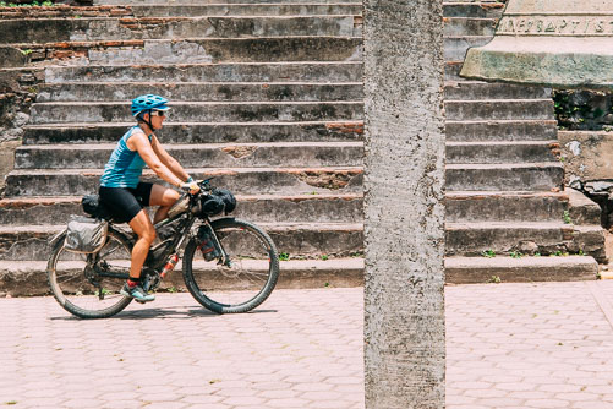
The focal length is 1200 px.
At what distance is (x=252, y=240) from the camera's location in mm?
9163

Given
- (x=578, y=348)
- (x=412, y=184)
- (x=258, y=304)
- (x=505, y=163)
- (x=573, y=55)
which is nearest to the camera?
(x=573, y=55)

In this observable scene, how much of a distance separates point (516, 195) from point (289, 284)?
2.00 meters

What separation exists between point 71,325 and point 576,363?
352 centimetres

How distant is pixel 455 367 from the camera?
21.5ft

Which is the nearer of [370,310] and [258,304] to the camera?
[370,310]

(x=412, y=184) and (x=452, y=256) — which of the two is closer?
(x=412, y=184)

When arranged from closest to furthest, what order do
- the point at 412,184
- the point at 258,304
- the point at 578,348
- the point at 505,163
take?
the point at 412,184 < the point at 578,348 < the point at 258,304 < the point at 505,163

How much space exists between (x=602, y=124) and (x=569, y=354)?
5.17 metres

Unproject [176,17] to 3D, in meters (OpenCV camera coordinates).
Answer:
(-1.29, -1.87, 12.00)

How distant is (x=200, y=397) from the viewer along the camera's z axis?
6212 millimetres

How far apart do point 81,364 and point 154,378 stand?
0.66 metres

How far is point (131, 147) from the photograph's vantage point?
8330 millimetres

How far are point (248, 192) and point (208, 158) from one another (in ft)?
1.80

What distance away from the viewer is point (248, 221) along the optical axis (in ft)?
31.5

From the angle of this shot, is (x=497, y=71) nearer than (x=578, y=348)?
Yes

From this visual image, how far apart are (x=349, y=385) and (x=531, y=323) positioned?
1795 mm

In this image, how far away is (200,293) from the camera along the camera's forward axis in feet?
28.1

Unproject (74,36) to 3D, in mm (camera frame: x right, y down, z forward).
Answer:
(-2336, -1700, 12171)

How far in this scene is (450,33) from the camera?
11610 mm

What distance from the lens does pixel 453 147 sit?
10.2 metres

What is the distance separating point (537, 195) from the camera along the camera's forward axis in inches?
383

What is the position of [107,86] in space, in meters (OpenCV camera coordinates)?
(-1.83, -1.09, 11.13)
